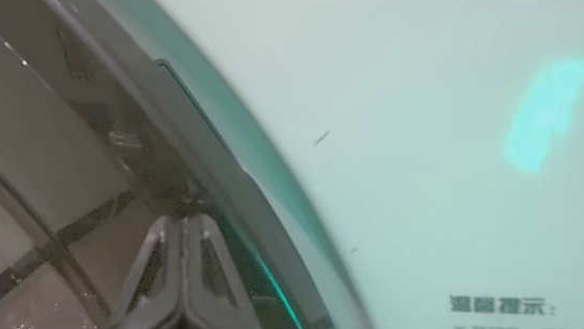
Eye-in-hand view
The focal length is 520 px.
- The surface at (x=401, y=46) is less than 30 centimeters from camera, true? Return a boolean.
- True
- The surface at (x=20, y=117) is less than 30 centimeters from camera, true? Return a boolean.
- True
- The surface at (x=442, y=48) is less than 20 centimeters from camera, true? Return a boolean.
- True
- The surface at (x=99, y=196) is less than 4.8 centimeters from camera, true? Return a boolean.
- False
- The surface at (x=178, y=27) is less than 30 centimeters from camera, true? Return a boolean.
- True
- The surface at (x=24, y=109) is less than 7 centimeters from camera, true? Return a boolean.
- False
